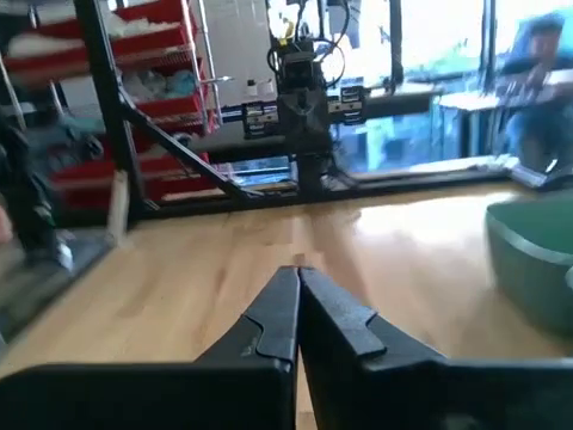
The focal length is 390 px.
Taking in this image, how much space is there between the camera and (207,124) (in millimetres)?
2348

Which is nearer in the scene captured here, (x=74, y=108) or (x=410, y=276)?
(x=410, y=276)

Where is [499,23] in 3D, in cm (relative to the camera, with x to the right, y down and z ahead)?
(173.2, -156.3, 324.3)

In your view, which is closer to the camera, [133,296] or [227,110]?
[133,296]

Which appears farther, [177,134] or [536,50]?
[536,50]

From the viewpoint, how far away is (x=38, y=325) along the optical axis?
452mm

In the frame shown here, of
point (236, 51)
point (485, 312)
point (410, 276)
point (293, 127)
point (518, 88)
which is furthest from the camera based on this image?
point (236, 51)

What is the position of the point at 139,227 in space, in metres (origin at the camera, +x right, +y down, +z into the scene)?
(-0.290, 0.025, 0.746)

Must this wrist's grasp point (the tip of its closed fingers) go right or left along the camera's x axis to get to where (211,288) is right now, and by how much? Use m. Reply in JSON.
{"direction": "left", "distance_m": 0.100}

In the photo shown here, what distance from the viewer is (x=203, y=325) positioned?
0.416 meters

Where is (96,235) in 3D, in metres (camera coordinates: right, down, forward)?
(-0.366, 0.040, 0.723)

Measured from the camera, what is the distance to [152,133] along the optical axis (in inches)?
28.43

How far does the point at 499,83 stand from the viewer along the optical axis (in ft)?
9.034

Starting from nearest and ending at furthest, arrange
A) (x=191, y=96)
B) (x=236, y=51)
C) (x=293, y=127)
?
(x=293, y=127) < (x=191, y=96) < (x=236, y=51)

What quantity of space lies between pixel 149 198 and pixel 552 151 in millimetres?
2669

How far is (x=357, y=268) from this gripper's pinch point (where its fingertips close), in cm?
40.3

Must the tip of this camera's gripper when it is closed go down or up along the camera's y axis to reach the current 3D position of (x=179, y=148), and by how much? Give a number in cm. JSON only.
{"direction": "up", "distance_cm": 14.6}

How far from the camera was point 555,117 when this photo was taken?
2.520 m

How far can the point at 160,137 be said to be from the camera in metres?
0.727

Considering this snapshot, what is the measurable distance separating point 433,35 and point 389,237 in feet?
10.927

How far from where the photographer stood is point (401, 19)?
57.44 inches

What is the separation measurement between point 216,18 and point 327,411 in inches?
119.67

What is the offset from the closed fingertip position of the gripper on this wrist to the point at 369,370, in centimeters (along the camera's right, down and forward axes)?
(0.8, 0.4, -5.4)

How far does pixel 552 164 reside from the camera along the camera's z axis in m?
2.568

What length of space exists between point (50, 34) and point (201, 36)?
88.6cm

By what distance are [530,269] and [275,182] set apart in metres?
0.583

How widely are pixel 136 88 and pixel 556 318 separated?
2.490 meters
